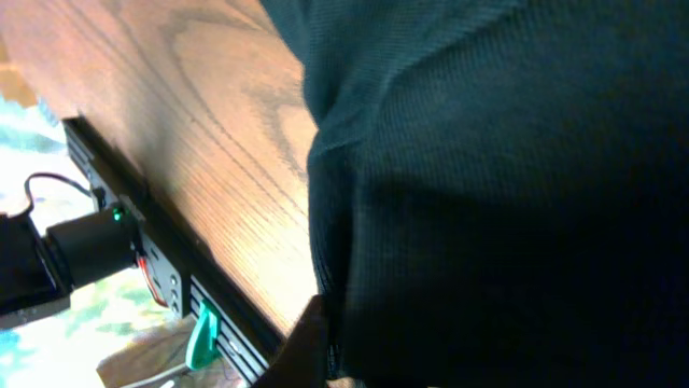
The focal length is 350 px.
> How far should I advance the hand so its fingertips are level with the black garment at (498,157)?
2.8 centimetres
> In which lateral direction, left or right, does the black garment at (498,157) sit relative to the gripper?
right
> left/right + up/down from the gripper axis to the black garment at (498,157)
4.7 centimetres right, then 3.7 centimetres up
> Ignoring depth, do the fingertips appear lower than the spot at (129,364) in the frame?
no
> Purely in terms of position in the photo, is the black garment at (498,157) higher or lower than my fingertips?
higher
